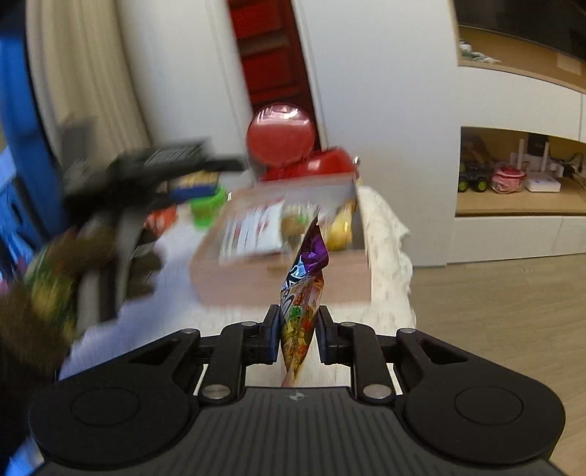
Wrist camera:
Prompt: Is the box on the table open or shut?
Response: The box is open at the top, with items visible inside.

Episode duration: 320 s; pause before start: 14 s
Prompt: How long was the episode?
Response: The episode lasted 320 s.

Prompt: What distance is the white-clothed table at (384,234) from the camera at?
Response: Around 37.4 centimeters

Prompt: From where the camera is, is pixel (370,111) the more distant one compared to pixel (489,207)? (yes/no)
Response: No

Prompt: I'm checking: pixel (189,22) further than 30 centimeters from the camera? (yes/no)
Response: Yes

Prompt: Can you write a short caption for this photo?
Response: A black gripper holds a colourful packet in front of an open box on a white-covered table.

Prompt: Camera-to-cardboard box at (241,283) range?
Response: Around 29.4 centimeters

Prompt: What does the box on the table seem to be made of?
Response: It seems to be made of cardboard.

